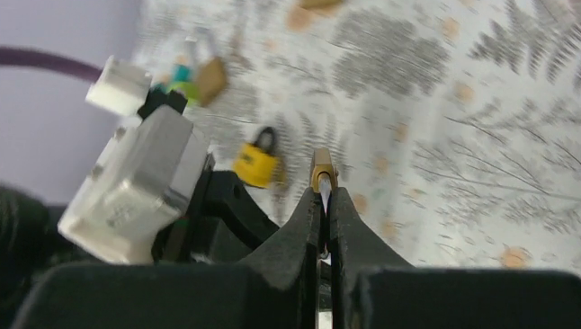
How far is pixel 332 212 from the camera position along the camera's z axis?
0.379 feet

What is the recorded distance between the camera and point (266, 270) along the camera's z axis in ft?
0.25

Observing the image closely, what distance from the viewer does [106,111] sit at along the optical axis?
774mm

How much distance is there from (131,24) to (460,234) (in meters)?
0.72

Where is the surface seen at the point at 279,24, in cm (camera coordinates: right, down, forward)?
(-1.3, -16.4, 45.3)

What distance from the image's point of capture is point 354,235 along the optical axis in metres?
0.10

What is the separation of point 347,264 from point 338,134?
31.0 cm

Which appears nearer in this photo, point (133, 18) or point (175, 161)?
point (175, 161)

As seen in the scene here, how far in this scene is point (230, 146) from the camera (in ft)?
1.62

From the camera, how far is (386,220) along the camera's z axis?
0.34 metres

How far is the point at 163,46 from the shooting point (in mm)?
629

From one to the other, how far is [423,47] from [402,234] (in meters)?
0.16

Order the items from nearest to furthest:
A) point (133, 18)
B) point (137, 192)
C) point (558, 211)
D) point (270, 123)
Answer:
point (137, 192), point (558, 211), point (270, 123), point (133, 18)

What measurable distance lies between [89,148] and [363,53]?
607mm

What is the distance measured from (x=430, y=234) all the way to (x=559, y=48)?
168 mm

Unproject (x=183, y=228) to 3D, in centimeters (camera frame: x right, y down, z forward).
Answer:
(-4.9, 2.9, 18.6)

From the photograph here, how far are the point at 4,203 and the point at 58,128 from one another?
0.63 m

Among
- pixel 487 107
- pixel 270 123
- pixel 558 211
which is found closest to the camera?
pixel 558 211

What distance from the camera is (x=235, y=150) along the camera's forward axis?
0.49 m

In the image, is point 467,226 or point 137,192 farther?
point 467,226

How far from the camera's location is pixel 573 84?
0.812 ft

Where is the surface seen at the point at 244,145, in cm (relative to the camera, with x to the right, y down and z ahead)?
(-5.0, -2.2, 43.9)

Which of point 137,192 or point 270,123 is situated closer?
point 137,192
